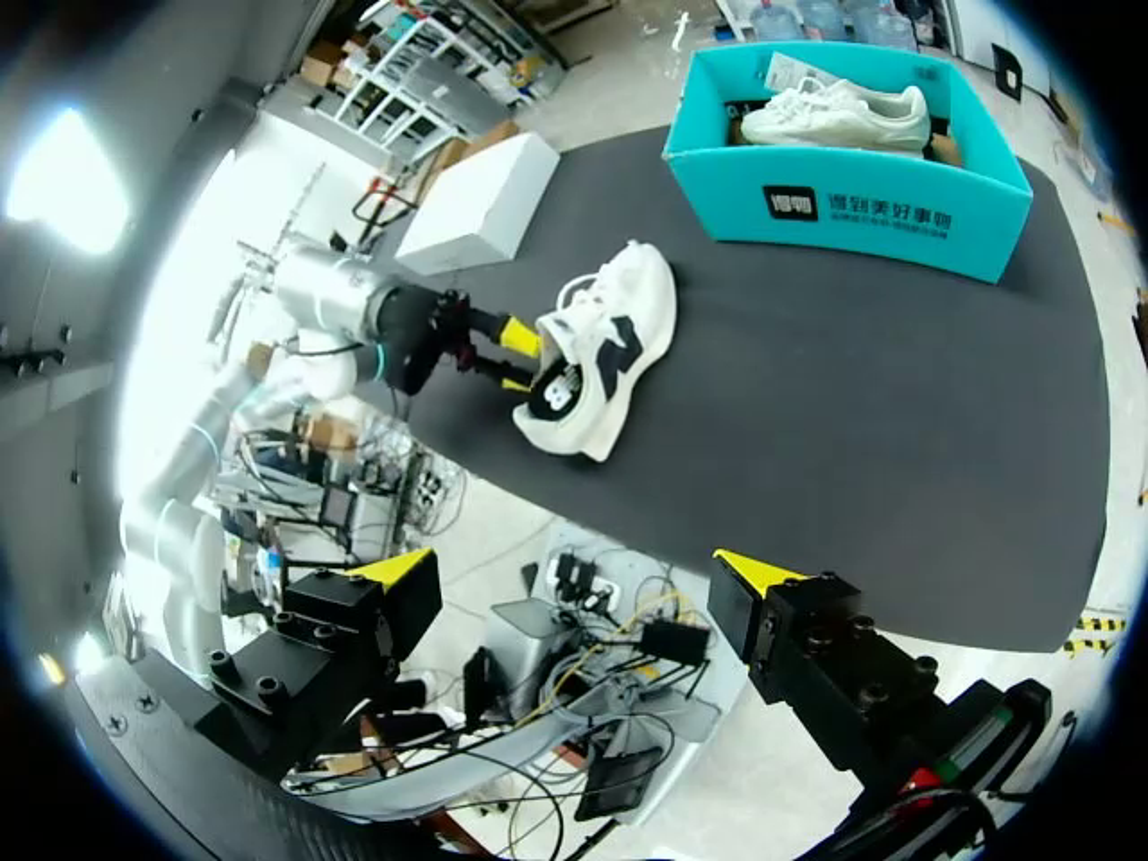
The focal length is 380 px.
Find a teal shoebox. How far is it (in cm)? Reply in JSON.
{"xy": [786, 198], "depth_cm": 30.3}
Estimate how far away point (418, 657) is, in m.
1.750
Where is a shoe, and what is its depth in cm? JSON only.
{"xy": [607, 330], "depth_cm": 41.4}
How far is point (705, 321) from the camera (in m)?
0.429
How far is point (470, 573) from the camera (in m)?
1.630
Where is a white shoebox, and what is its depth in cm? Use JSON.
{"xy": [472, 219], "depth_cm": 63.0}
